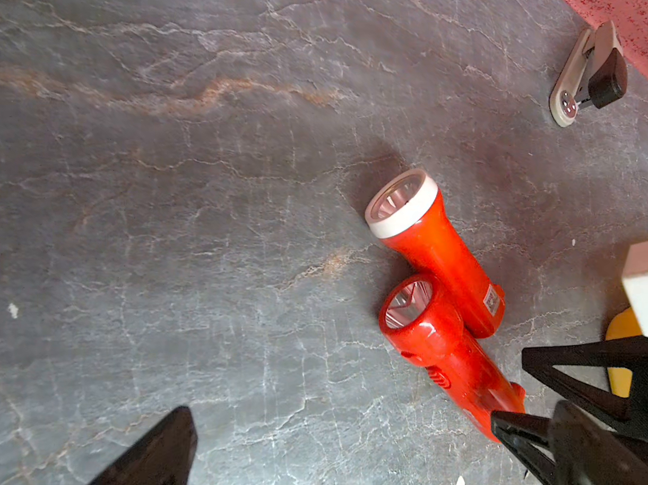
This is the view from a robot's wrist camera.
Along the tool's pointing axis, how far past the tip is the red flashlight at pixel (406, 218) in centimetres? Looks like 11.5 cm.
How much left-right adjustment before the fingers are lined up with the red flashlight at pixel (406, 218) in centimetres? 1.9 cm to the right to line up with the red flashlight at pixel (406, 218).
